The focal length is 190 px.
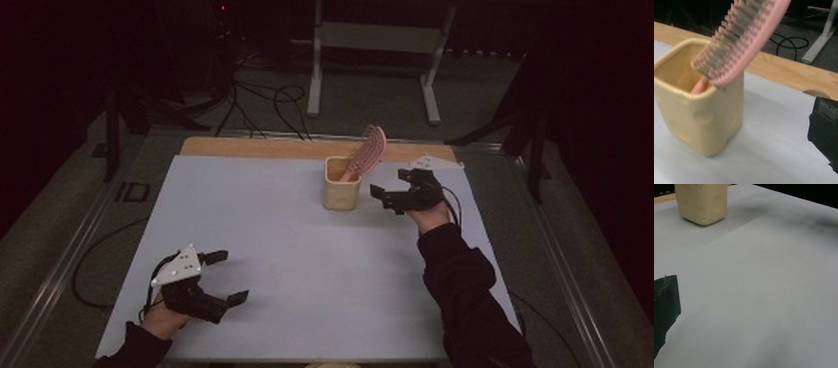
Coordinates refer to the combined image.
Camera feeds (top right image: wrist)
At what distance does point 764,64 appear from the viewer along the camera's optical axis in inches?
15.57

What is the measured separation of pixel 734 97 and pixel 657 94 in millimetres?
79

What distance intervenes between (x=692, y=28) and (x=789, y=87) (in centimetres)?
134.3

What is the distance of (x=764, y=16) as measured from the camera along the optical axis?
4.51 inches

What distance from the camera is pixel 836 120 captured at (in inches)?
3.22

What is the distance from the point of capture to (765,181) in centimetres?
21.7

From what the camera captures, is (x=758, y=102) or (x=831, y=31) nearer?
(x=758, y=102)

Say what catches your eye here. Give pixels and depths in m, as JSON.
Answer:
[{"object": "brush", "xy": [743, 32], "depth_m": 0.130}, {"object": "cup", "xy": [696, 109], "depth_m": 0.163}]

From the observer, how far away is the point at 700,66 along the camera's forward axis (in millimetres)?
154

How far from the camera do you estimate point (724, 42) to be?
0.455ft

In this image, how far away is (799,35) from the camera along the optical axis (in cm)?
164.4

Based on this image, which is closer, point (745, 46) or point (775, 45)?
point (745, 46)

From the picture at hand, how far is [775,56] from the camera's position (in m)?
0.416

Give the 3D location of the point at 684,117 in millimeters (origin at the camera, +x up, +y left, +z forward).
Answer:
(-24, 58, 177)

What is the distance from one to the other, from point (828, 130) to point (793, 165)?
0.162 metres

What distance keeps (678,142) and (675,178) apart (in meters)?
0.047

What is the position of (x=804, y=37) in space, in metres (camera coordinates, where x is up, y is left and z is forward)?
(0.426, -0.440, 1.628)

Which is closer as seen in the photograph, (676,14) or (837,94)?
(837,94)
